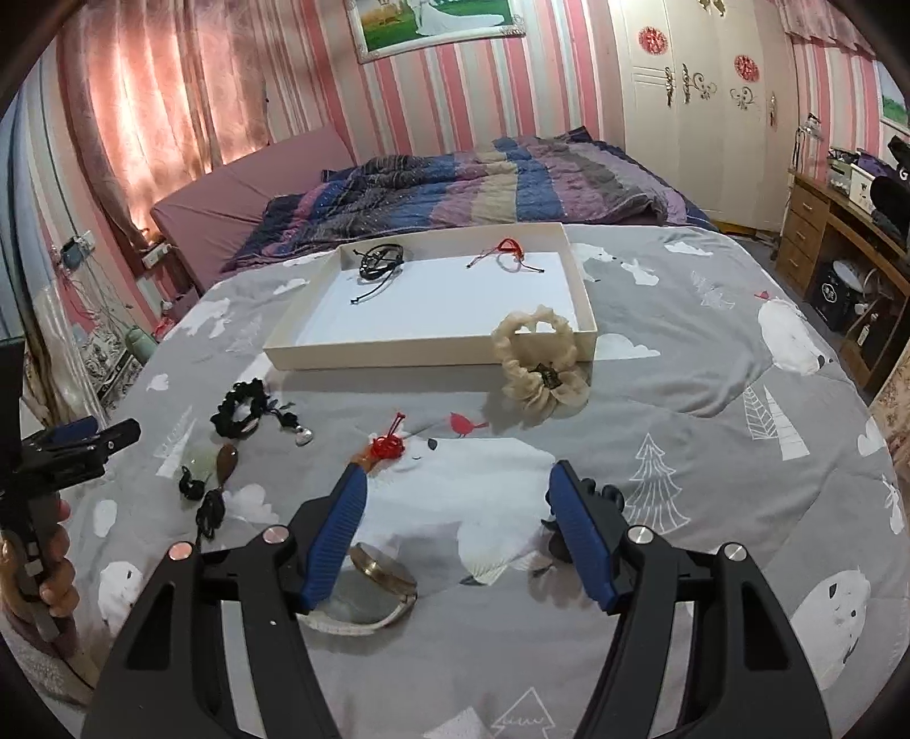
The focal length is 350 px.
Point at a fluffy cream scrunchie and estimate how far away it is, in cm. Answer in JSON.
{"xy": [526, 386], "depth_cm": 26.0}
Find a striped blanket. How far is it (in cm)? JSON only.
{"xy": [570, 178], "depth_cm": 131.2}
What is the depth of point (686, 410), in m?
0.235
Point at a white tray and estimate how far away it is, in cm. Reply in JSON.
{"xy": [437, 311], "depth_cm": 37.6}
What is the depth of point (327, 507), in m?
0.089
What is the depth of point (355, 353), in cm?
31.6
